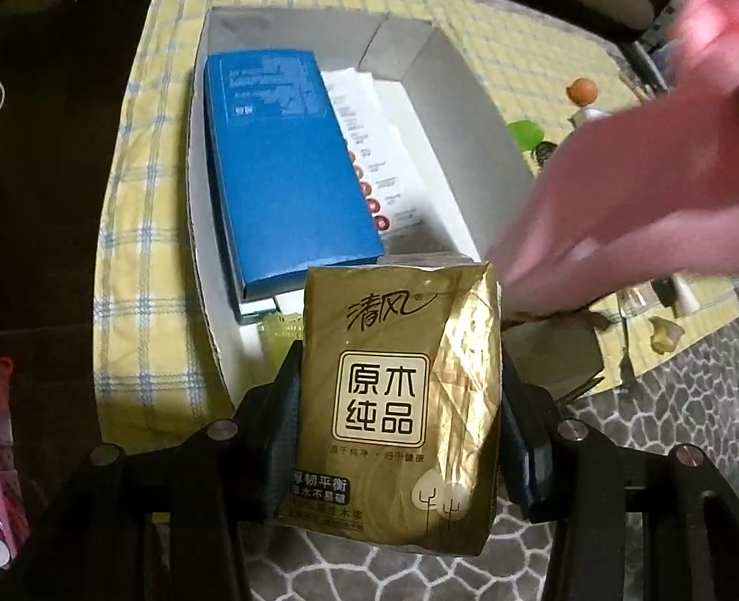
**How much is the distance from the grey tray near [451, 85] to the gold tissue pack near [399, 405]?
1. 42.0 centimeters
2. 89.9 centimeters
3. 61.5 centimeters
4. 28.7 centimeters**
4. 28.7 centimeters

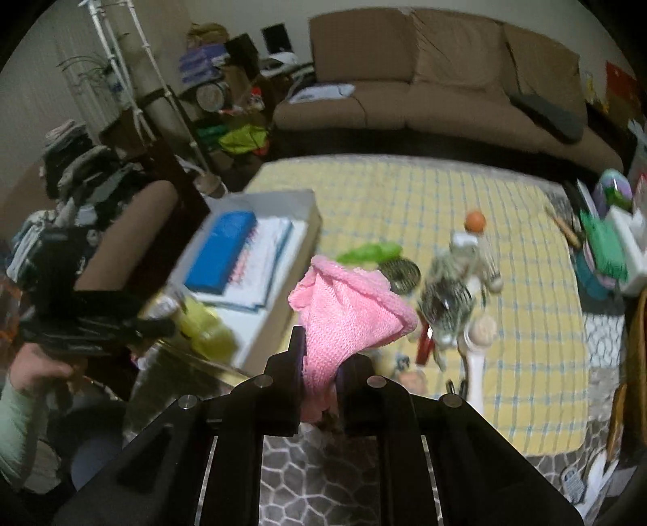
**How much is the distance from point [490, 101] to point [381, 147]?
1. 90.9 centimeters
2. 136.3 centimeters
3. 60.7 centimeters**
3. 60.7 centimeters

